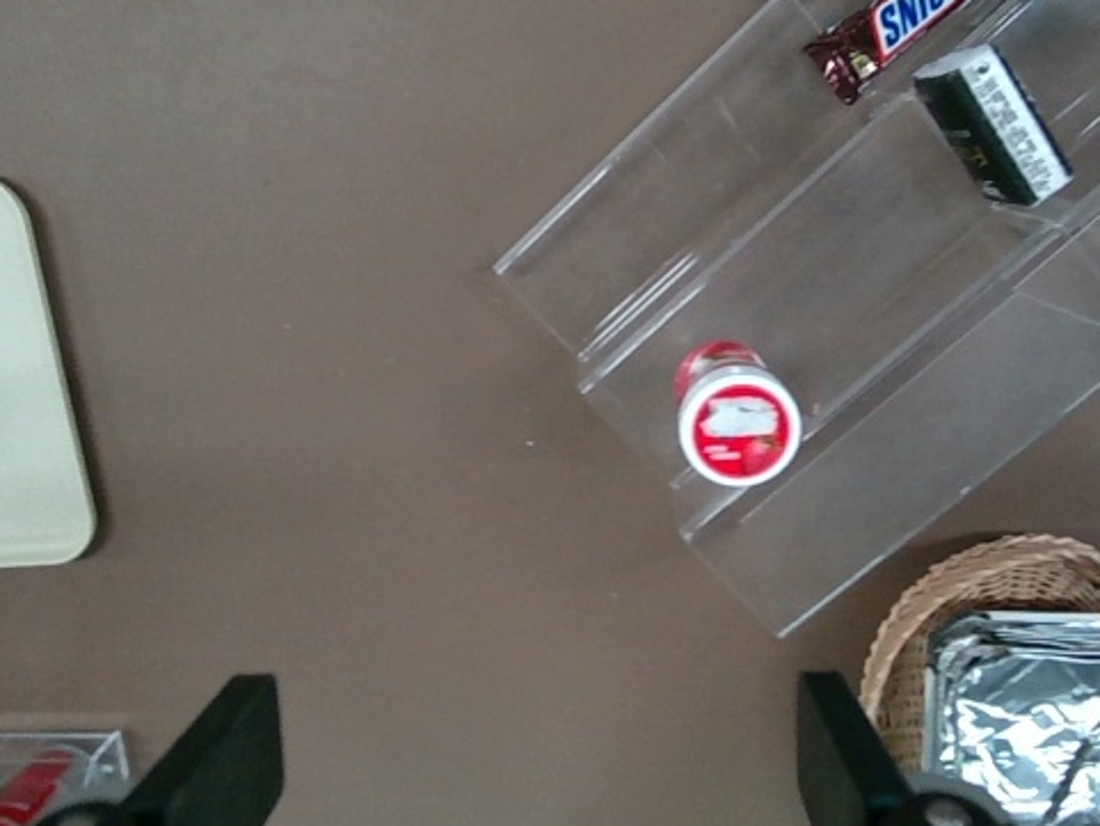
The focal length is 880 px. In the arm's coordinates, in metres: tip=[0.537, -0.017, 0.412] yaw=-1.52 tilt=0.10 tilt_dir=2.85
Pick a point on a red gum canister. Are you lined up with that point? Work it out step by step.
Red gum canister: pixel (737, 410)
Where the gripper would land: (608, 312)
Offset right in the image ≈ 0.063 m
Offset up in the image ≈ -0.019 m
Image right, in the arm's axes = (cos(yaw), sin(yaw)) = (cos(-1.52), sin(-1.52)) = (0.051, -0.999)
Image up, in the arm's axes = (-sin(yaw), cos(yaw)) = (0.999, 0.051)
Move = offset right × image right + offset up × image up = 0.063 × (0.051, -0.999) + (-0.019) × (0.999, 0.051) = (-0.016, -0.064) m
Target = tip + move = (0.537, -0.017) + (-0.016, -0.064) = (0.521, -0.081) m
Length of the move = √((-0.016)² + (-0.064)²) = 0.066 m
Lined up (within 0.02 m)? 0.066 ≥ 0.02, so no
